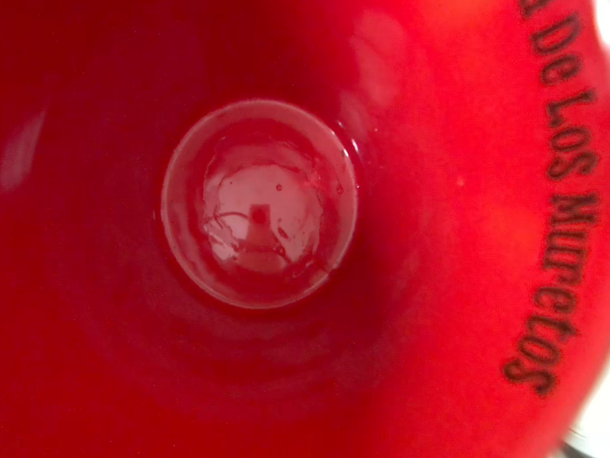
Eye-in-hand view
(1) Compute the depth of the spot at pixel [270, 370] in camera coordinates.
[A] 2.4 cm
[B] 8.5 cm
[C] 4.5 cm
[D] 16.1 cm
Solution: B
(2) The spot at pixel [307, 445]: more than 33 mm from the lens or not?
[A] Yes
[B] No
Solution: A
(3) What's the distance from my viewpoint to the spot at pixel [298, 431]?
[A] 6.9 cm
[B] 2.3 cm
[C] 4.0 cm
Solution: A
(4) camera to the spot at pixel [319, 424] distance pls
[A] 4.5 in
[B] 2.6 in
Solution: B
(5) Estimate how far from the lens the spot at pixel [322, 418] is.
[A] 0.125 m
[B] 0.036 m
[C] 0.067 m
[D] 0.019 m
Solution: C
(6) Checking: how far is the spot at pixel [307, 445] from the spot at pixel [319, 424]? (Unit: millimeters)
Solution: 4 mm
